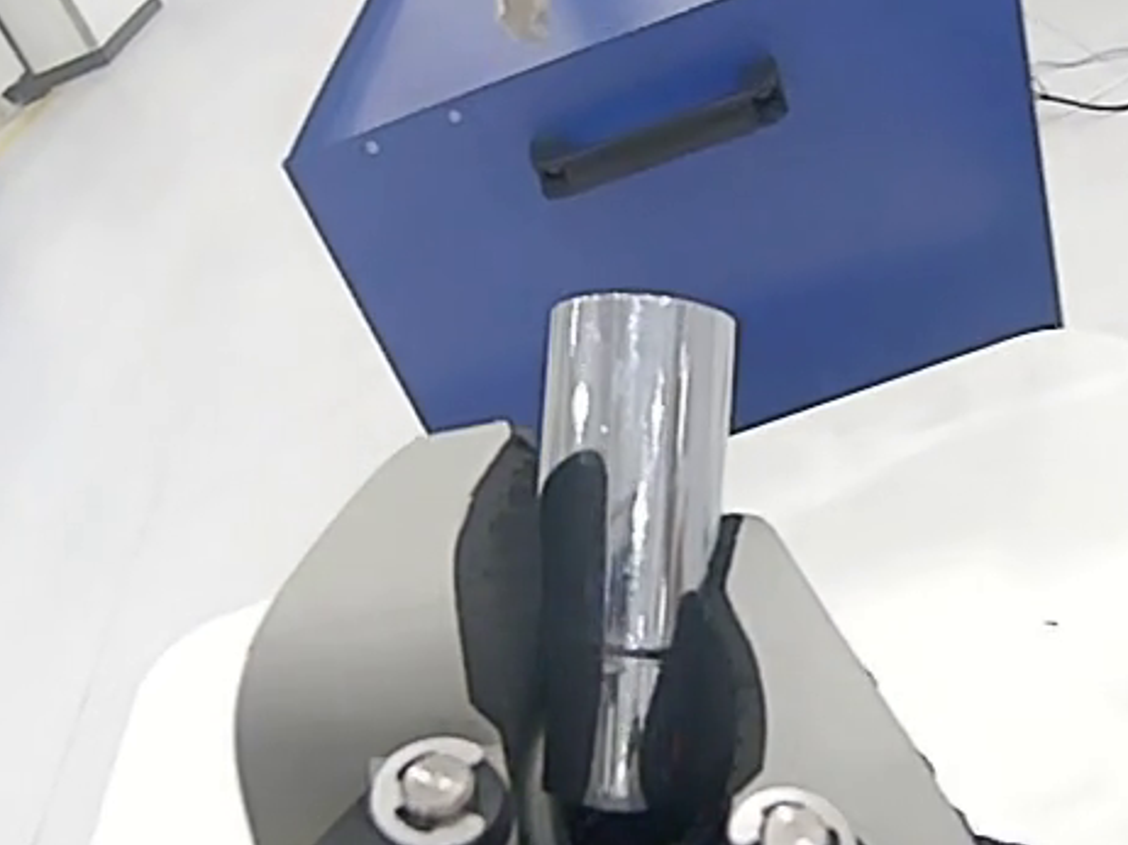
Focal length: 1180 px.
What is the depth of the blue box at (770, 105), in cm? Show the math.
Real span ~ 40.5 cm
Opposite edges: (328, 252), (1021, 23)
Apparent span = sqrt((1021 - 328)**2 + (252 - 23)**2) = 730 px
Distance = focal length * real span / apparent span = 1180 * 40.5 / 730 = 65.5 cm
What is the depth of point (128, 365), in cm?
277.3
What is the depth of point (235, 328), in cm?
273.1
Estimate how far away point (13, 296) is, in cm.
352.8
